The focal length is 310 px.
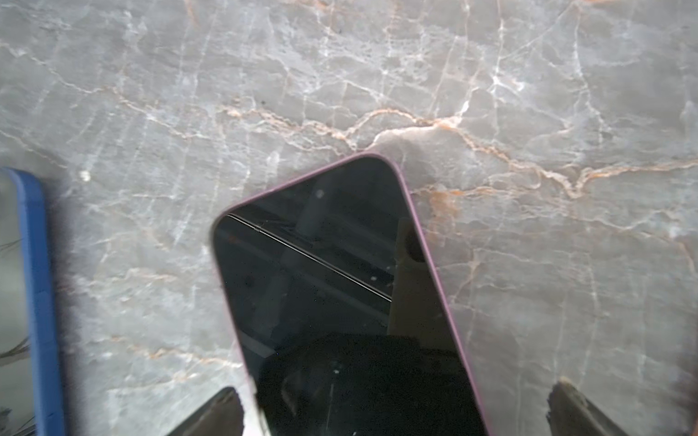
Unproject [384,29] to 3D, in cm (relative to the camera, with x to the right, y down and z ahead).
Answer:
(1.4, -6.7, 12.0)

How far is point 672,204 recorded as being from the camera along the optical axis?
0.296ft

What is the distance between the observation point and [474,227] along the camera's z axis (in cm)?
10.4

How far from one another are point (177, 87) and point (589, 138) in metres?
0.16

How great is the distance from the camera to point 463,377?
9.4 centimetres

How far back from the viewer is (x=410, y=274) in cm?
9.9

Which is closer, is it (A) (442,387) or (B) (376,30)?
(A) (442,387)

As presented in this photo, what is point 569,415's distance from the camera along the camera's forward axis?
0.254ft

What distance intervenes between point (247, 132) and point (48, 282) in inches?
3.57

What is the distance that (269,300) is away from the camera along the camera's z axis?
111 millimetres

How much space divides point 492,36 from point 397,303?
9.7cm

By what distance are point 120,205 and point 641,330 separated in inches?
7.69

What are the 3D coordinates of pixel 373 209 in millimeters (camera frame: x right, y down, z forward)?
(9, -3, 104)

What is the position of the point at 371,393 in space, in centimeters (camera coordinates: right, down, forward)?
(0.8, 5.4, 9.9)

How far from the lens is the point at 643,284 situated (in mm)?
90

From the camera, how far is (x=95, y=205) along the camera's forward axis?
0.459 feet

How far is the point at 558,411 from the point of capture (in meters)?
0.08

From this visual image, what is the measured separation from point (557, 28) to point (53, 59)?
20.2cm

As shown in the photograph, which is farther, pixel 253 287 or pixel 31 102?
pixel 31 102

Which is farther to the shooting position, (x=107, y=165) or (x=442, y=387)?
(x=107, y=165)

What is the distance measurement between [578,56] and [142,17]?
17.2 cm
